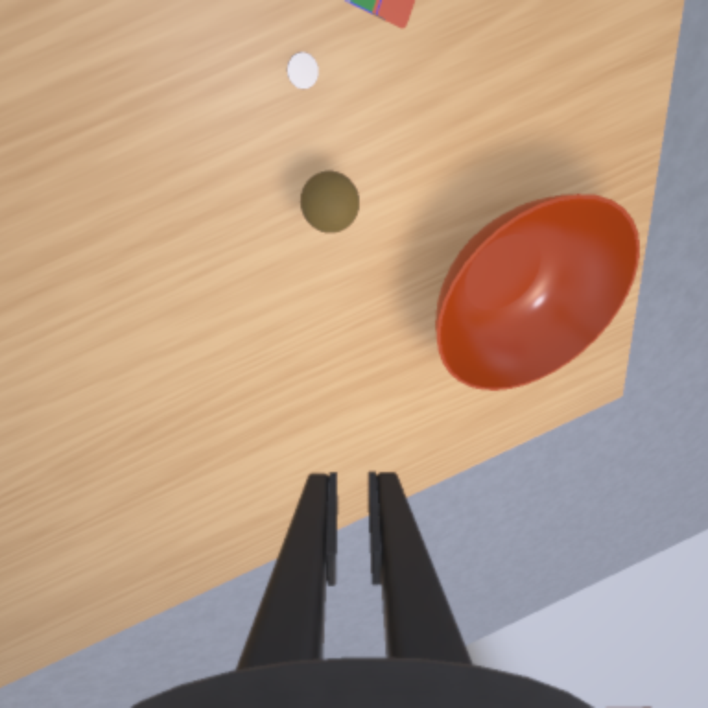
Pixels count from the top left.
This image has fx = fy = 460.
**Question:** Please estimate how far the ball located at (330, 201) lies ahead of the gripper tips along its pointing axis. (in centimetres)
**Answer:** Estimated 20.5 cm.

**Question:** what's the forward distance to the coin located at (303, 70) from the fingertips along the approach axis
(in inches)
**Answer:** 9.0 in or so.

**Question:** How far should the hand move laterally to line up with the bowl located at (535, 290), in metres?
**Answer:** Roughly 0.175 m to the right for the bowl located at (535, 290).

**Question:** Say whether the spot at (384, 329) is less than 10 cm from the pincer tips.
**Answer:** no

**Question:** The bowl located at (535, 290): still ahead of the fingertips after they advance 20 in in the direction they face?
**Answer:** no

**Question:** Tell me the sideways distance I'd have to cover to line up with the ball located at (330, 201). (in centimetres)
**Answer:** It's 1.2 cm to the left.

